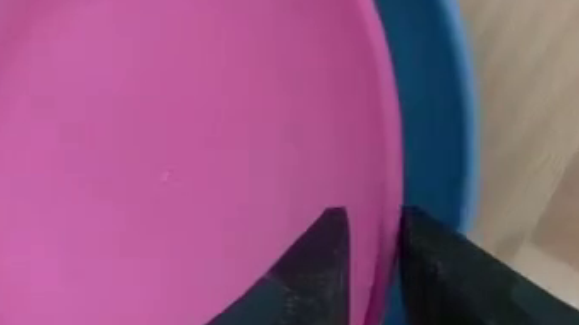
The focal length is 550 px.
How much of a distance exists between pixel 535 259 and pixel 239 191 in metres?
0.105

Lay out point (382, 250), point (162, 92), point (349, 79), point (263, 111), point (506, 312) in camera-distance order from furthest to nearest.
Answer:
point (162, 92) → point (263, 111) → point (349, 79) → point (382, 250) → point (506, 312)

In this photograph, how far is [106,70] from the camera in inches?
7.09

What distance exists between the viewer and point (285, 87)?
0.142 m

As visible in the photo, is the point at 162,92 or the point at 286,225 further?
the point at 162,92

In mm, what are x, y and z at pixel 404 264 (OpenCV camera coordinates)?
(20, 18, 97)

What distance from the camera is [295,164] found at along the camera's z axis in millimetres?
140

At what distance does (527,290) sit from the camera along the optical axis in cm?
7.0

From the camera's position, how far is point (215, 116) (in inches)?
6.26

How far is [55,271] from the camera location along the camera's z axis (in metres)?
0.185

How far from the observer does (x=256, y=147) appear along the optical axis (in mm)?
150

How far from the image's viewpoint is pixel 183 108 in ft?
0.542

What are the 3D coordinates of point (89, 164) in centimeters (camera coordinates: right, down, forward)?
(-6.4, 0.0, 18.4)

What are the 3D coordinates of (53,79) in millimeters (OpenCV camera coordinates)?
(-79, -28, 190)

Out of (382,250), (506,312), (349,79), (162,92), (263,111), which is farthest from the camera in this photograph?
(162,92)

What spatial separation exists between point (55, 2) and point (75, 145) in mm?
49

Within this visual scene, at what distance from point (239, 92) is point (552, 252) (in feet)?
0.385

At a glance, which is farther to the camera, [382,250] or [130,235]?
[130,235]

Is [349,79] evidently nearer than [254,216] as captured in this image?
Yes

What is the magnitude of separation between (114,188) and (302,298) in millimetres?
123

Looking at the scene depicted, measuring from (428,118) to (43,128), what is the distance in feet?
0.438

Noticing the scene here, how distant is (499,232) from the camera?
150 millimetres
